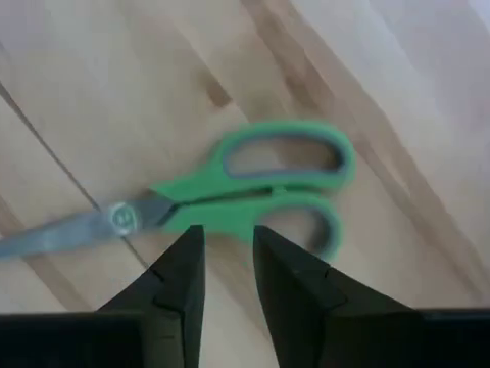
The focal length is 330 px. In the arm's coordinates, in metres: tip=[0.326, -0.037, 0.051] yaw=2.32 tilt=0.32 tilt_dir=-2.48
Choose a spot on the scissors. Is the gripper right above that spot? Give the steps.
Scissors: at (207, 199)
Spot straight below the gripper: (221, 213)
Gap right in the picture ≈ -0.007 m
Gap up in the picture ≈ 0.006 m
Picture right, in the arm's axes = (cos(yaw), sin(yaw)) = (cos(2.32), sin(2.32)) = (-0.681, 0.732)
Picture up, in the arm's axes = (-sin(yaw), cos(yaw)) = (-0.732, -0.681)
Move = gap right × picture right + gap up × picture up = -0.007 × (-0.681, 0.732) + 0.006 × (-0.732, -0.681) = (0.000, -0.009) m
Goal = tip + move = (0.326, -0.037) + (0.000, -0.009) = (0.326, -0.046) m
Distance to move = √(0.000² + (-0.009)²) = 0.009 m
Lined up (within 0.02 m)? 0.009 < 0.02, so yes
